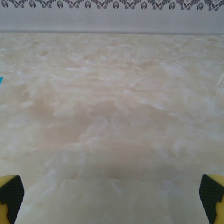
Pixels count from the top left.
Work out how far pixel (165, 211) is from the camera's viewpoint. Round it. 16 centimetres
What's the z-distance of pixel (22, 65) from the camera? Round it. 31 centimetres
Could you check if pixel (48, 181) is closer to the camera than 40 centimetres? yes
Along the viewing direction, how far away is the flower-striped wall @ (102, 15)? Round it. 41 centimetres
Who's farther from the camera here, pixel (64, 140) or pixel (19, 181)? pixel (64, 140)
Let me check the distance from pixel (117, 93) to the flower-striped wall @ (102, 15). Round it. 24 centimetres
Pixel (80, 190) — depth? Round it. 17 centimetres
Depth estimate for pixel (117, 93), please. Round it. 27 centimetres
